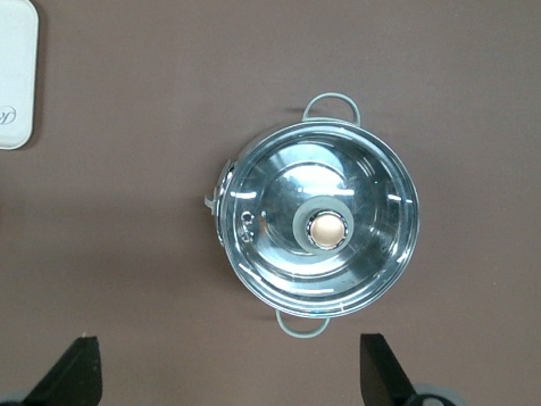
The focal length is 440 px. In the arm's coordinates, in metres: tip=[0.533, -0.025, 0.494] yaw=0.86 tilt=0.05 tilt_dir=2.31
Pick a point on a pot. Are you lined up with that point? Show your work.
Pot: at (319, 230)
Going straight down, the gripper lands at: (246, 205)
Gap right in the image ≈ 0.082 m
Gap up in the image ≈ -0.015 m
Image right, in the arm's axes = (cos(yaw), sin(yaw)) = (cos(0.86), sin(0.86)) = (0.652, 0.758)
Image up, in the arm's axes = (-sin(yaw), cos(yaw)) = (-0.758, 0.652)
Move = gap right × image right + gap up × image up = 0.082 × (0.652, 0.758) + (-0.015) × (-0.758, 0.652) = (0.065, 0.052) m
New position = tip + move = (0.533, -0.025) + (0.065, 0.052) = (0.598, 0.027) m
Distance to move = √(0.065² + 0.052²) = 0.083 m
Lined up (within 0.02 m)? 0.083 ≥ 0.02, so no
